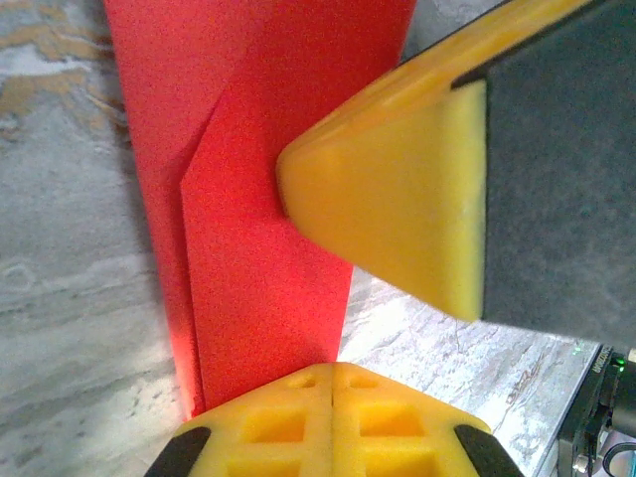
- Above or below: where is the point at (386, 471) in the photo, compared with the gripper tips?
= below
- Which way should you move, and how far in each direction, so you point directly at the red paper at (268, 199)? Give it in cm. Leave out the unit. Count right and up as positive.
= (-1.1, 4.7)
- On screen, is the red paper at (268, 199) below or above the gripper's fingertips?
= above
